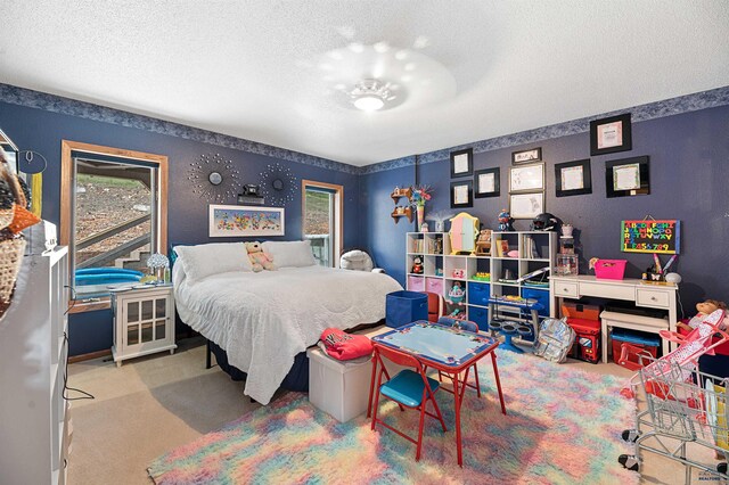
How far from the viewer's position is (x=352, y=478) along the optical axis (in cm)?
161

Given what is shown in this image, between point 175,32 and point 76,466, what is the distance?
2.63 meters

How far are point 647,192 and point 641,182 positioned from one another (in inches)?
4.6

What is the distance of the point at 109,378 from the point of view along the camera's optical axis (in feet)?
9.00

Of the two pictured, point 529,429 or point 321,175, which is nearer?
point 529,429

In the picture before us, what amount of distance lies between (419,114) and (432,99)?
377 millimetres

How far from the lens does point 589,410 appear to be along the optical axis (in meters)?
2.25

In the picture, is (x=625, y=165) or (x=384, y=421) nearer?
(x=384, y=421)

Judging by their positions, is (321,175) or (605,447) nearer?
(605,447)

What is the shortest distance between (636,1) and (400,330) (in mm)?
2367

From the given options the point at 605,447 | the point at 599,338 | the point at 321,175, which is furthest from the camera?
the point at 321,175

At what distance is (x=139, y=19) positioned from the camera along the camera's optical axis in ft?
6.36

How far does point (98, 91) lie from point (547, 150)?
475 centimetres

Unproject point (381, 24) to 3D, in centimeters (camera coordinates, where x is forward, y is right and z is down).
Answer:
(198, 10, -137)

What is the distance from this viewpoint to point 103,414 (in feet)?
7.23

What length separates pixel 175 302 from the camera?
337 centimetres

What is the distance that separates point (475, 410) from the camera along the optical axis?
222cm

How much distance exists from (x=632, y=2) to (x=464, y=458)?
274cm

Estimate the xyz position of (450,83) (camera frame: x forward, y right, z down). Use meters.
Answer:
(2.72, 0.74, -1.37)

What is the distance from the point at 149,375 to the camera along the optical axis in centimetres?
281

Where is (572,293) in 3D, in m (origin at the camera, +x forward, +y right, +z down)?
(3.30, 2.17, 0.53)

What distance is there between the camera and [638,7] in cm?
183

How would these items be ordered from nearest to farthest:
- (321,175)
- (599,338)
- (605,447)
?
1. (605,447)
2. (599,338)
3. (321,175)
